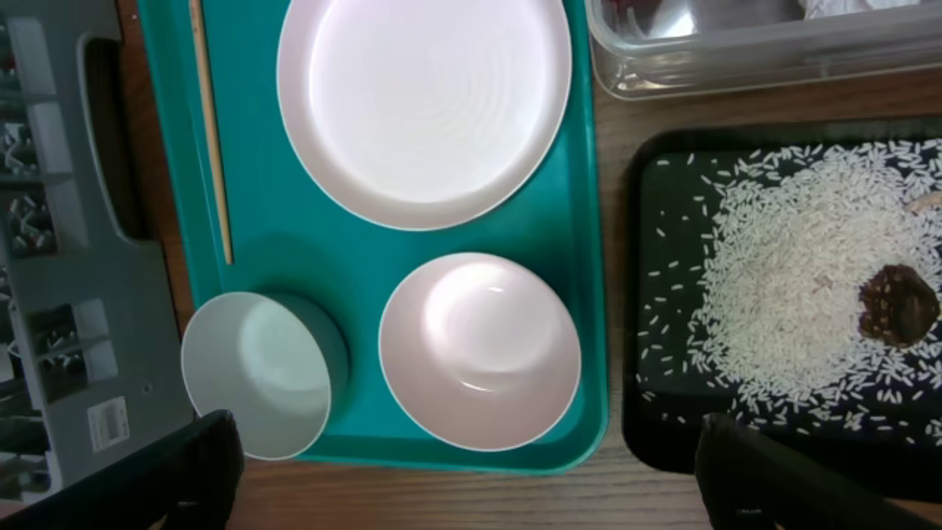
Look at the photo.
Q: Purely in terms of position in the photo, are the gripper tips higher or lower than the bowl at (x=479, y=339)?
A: lower
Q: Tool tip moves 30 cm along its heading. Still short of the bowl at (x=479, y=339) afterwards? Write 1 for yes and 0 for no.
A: 0
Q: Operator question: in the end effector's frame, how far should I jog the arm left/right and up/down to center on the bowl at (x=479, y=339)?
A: right 0.7 cm and down 10.2 cm
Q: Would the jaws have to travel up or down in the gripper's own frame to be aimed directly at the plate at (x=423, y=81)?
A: up
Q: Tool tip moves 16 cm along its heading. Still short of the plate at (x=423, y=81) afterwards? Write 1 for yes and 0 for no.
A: 1
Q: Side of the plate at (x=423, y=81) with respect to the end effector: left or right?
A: left
